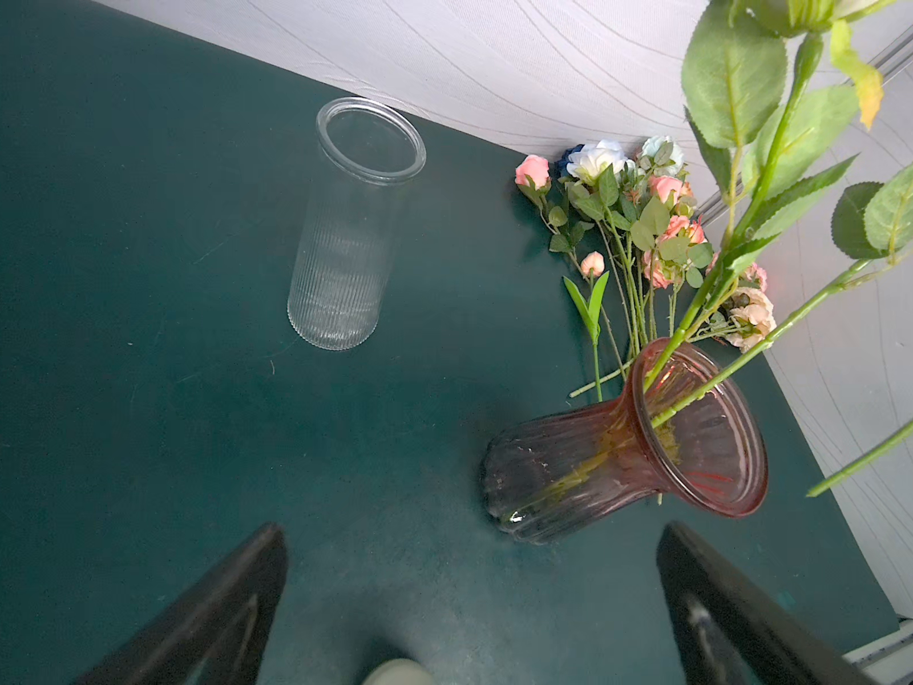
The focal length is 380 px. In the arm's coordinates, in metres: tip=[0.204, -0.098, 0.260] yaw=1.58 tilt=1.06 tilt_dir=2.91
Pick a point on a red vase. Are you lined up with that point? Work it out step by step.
Red vase: at (574, 464)
Spot straight below the gripper: (332, 572)
Error right in the image ≈ 0.136 m
Error up in the image ≈ 0.058 m
Image right, in the arm's axes = (cos(yaw), sin(yaw)) = (cos(1.58), sin(1.58)) = (-0.009, 1.000)
Image up, in the arm's axes = (-sin(yaw), cos(yaw)) = (-1.000, -0.009)
Move = error right · image right + error up · image up = 0.136 · (-0.009, 1.000) + 0.058 · (-1.000, -0.009) = (-0.059, 0.135) m
New position = tip + move = (0.204, -0.098) + (-0.059, 0.135) = (0.145, 0.037) m
Distance to move = √((-0.059)² + 0.135²) = 0.147 m
Lined up (within 0.02 m)? 0.147 ≥ 0.02, so no
